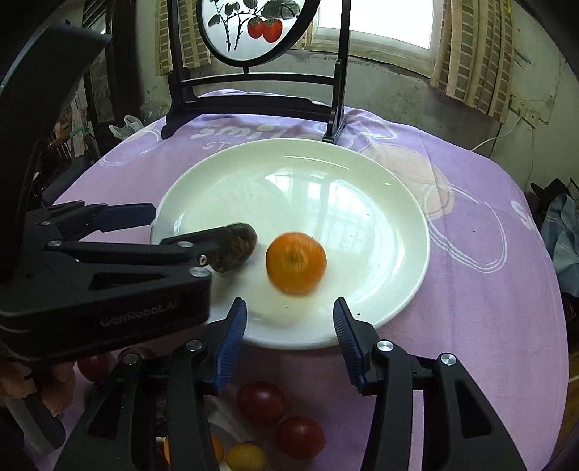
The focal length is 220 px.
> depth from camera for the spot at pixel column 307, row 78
Around 11.1 in
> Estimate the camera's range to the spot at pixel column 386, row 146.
Around 12.4 in
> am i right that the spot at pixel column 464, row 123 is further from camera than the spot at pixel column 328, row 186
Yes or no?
Yes
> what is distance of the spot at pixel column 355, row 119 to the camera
Around 15.3 in
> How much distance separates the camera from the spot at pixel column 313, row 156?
Around 10.4 in
